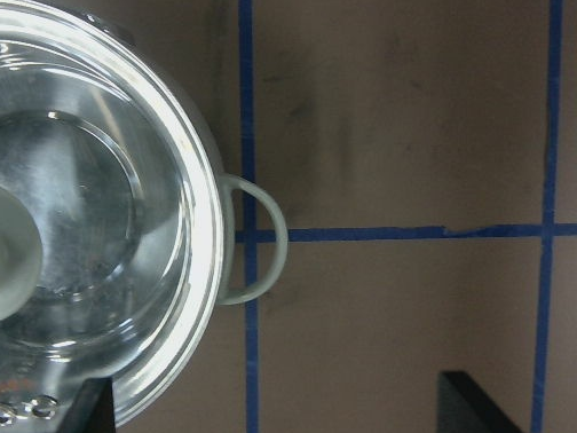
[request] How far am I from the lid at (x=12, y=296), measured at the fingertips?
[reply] about 148 millimeters
